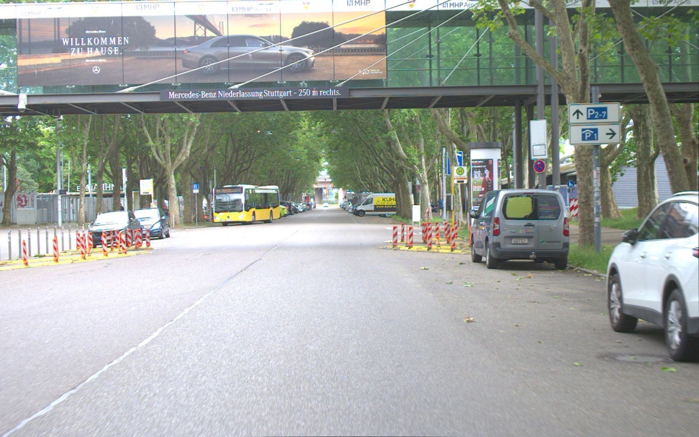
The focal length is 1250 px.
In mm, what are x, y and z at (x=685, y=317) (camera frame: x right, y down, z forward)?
(3249, 989, 11984)

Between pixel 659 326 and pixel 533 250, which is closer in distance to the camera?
pixel 659 326

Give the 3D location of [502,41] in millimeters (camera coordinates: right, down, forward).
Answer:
(5041, -5542, 40388)

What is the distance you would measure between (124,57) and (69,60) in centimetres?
179

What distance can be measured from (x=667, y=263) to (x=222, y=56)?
29216 millimetres

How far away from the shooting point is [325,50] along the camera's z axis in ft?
133

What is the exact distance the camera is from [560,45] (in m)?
39.9

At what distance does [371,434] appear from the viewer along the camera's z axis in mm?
8341

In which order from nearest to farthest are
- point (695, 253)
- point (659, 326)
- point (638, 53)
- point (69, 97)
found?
1. point (695, 253)
2. point (659, 326)
3. point (638, 53)
4. point (69, 97)

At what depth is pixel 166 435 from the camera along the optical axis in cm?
822

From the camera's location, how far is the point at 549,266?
95.4 ft

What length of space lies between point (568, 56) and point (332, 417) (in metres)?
32.3

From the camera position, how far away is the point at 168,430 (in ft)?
27.7

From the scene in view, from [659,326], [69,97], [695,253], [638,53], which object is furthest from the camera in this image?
[69,97]

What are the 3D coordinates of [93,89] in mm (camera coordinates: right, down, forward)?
(-8251, -4022, 40594)

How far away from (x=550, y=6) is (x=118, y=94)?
14223 millimetres

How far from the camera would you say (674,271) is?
1240 cm

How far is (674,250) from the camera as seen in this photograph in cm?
1268

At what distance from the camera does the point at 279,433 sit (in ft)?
27.3

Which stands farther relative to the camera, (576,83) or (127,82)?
(127,82)

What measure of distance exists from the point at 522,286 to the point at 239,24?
67.4ft

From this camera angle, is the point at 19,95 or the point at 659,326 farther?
the point at 19,95

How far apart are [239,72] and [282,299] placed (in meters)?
21.8
